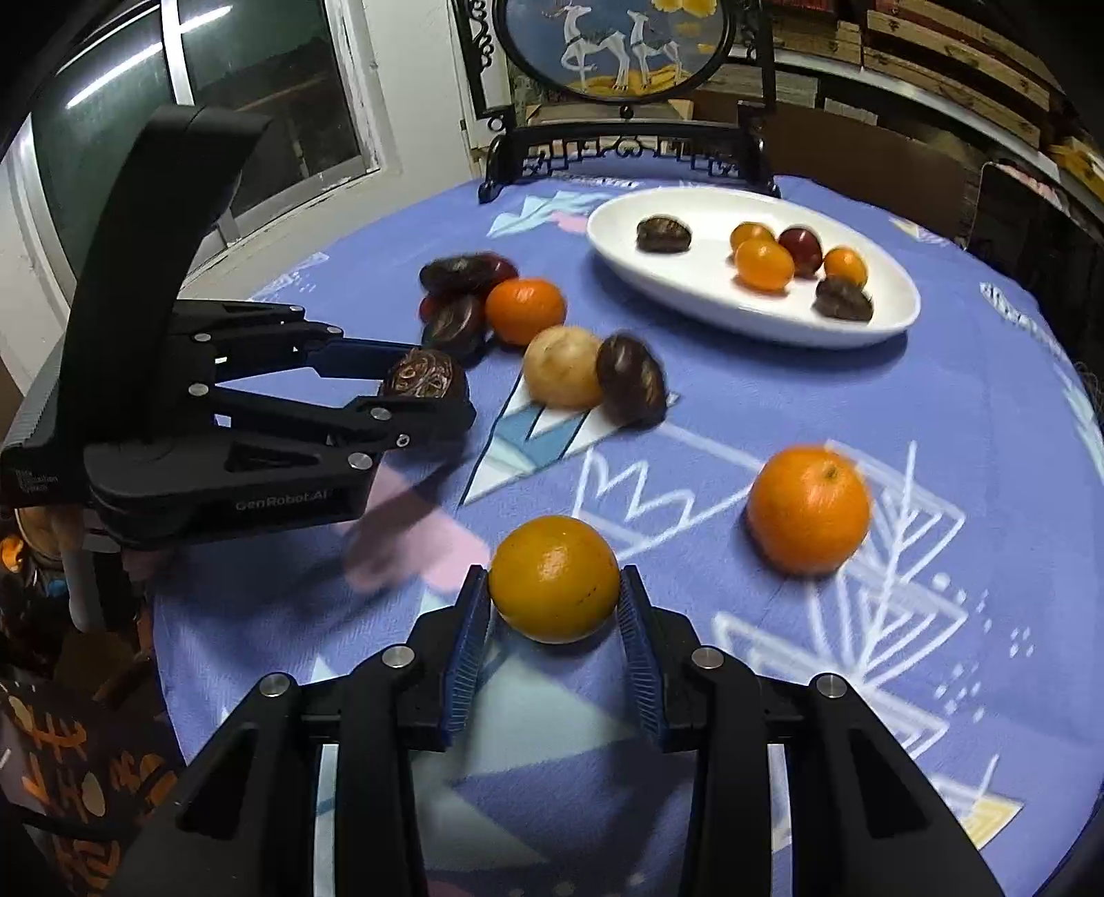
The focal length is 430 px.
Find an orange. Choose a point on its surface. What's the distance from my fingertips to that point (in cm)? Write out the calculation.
Where the fingertips would meet: pixel (558, 587), depth: about 12.9 cm
Orange: pixel (555, 577), depth: about 10.3 cm
Forward = object depth - fingertip depth = 10.3 - 12.9 = -2.6 cm
Right of the fingertips: about -0.1 cm
Down from the fingertips: about -1.0 cm
Distance = sqrt(forward^2 + right^2 + down^2) = sqrt((-2.6)^2 + (-0.1)^2 + (-1.0)^2) = 2.8 cm
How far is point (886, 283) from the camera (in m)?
0.23
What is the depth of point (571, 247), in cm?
32.8
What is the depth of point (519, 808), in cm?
9.7
